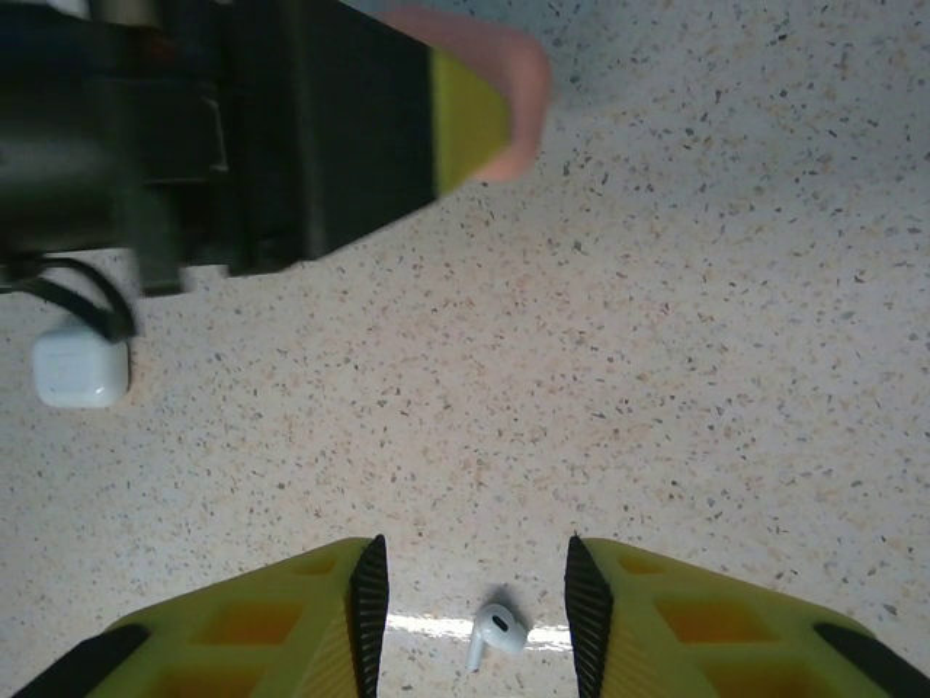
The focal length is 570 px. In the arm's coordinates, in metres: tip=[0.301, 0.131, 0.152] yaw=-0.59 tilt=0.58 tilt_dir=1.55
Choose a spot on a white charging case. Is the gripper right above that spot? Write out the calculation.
White charging case: at (82, 367)
Where the gripper would land: (594, 447)
Gap right in the image ≈ -0.265 m
Gap up in the image ≈ 0.034 m
Image right, in the arm's axes = (cos(yaw), sin(yaw)) = (cos(-0.59), sin(-0.59)) = (0.831, -0.556)
Image up, in the arm's axes = (-sin(yaw), cos(yaw)) = (0.556, 0.831)
Move = gap right × image right + gap up × image up = -0.265 × (0.831, -0.556) + 0.034 × (0.556, 0.831) = (-0.201, 0.176) m
Goal = tip + move = (0.301, 0.131) + (-0.201, 0.176) = (0.100, 0.307) m
Distance to move = √((-0.201)² + 0.176²) = 0.267 m
Lined up (within 0.02 m)? 0.267 ≥ 0.02, so no
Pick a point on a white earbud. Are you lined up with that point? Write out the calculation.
White earbud: at (496, 634)
Where the gripper would land: (594, 447)
Gap right in the image ≈ -0.040 m
Gap up in the image ≈ -0.077 m
Image right, in the arm's axes = (cos(yaw), sin(yaw)) = (cos(-0.59), sin(-0.59)) = (0.831, -0.556)
Image up, in the arm's axes = (-sin(yaw), cos(yaw)) = (0.556, 0.831)
Move = gap right × image right + gap up × image up = -0.040 × (0.831, -0.556) + (-0.077) × (0.556, 0.831) = (-0.076, -0.042) m
Goal = tip + move = (0.301, 0.131) + (-0.076, -0.042) = (0.225, 0.089) m
Distance to move = √((-0.076)² + (-0.042)²) = 0.087 m
Lined up (within 0.02 m)? 0.087 ≥ 0.02, so no
